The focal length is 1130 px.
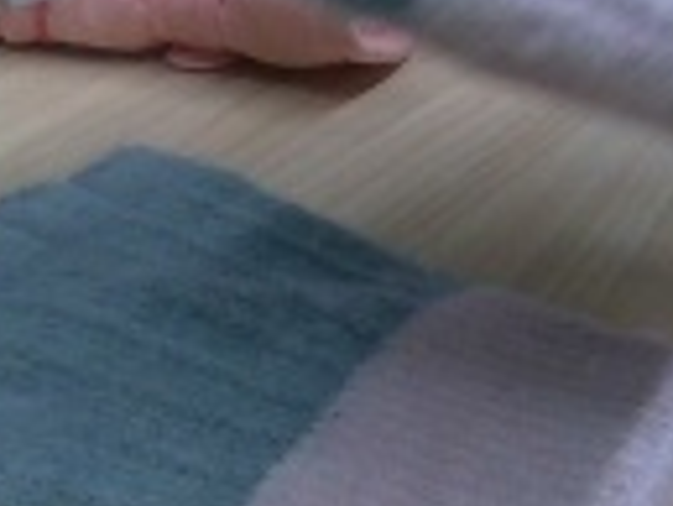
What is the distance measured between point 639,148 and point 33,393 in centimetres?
17.6

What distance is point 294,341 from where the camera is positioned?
19.9 centimetres

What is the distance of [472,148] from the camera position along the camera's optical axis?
29.4cm

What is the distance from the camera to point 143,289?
21.5 centimetres

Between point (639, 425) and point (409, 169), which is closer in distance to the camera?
point (639, 425)

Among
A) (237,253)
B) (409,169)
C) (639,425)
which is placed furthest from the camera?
(409,169)

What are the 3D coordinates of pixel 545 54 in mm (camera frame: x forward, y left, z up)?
(152, -26, 25)

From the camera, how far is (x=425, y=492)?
16.0cm

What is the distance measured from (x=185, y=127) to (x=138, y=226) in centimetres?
7.2

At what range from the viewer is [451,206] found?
0.27m

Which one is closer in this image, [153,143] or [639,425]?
[639,425]

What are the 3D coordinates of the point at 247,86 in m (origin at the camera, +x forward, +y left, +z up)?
(0.324, 0.026, 0.047)

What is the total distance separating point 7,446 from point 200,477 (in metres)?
0.03

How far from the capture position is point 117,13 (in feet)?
1.05

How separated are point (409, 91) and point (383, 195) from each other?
6.0 centimetres

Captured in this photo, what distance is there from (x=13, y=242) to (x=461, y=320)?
9.4 cm

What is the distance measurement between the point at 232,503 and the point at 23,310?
0.07 m

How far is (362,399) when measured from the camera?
18.1cm

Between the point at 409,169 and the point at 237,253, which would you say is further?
the point at 409,169

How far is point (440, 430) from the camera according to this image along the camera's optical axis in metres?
0.17

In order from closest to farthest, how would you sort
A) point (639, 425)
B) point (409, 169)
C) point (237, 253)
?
point (639, 425), point (237, 253), point (409, 169)

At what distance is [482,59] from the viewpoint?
0.507ft

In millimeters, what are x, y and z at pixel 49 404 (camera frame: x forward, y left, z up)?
(183, 48, -25)
